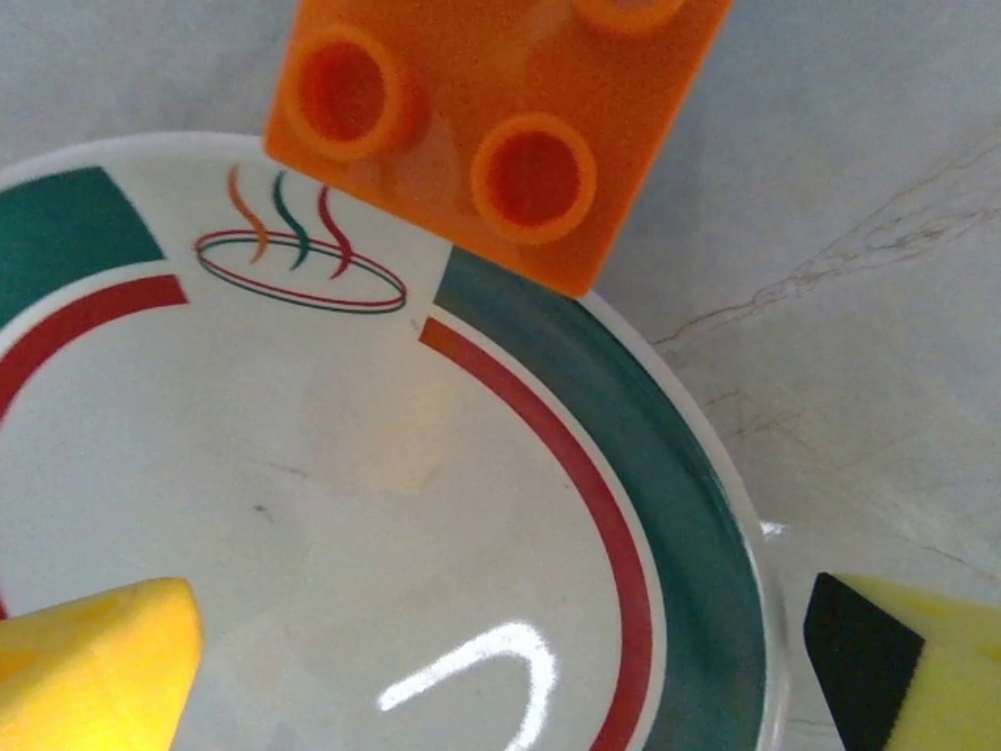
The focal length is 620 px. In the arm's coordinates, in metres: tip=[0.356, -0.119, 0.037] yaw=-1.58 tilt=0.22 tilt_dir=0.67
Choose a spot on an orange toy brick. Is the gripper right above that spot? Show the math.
Orange toy brick: pixel (493, 118)
Going straight down, the gripper lands at: (518, 538)
Offset right in the picture ≈ 0.003 m
Offset up in the picture ≈ 0.066 m
Picture right, in the arm's axes = (cos(yaw), sin(yaw)) = (cos(-1.58), sin(-1.58)) = (-0.009, -1.000)
Picture up, in the arm's axes = (-sin(yaw), cos(yaw)) = (1.000, -0.009)
Move = offset right * picture right + offset up * picture up = 0.003 * (-0.009, -1.000) + 0.066 * (1.000, -0.009) = (0.066, -0.004) m
New position = tip + move = (0.356, -0.119) + (0.066, -0.004) = (0.422, -0.123) m
Length of the move = sqrt(0.066^2 + (-0.004)^2) = 0.066 m
Lined up (within 0.02 m)? 0.066 >= 0.02, so no
